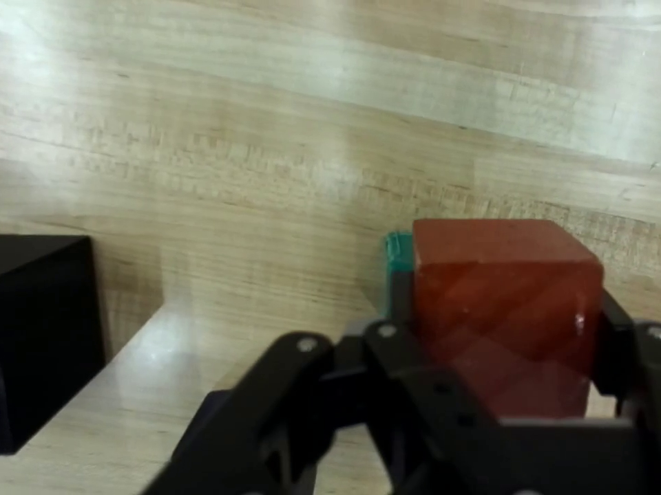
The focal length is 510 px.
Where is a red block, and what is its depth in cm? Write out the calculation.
Position in the image: (509, 273)
Opposite edges: (417, 317), (597, 319)
Span in the image = sqrt((597 - 417)**2 + (319 - 317)**2) = 180 px
Real span ~ 4.9 cm
Depth = focal length * real span / span in the image = 510 * 4.9 / 180 = 13.9 cm
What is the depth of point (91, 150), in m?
0.224
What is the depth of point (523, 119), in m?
0.228
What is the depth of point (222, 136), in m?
0.225
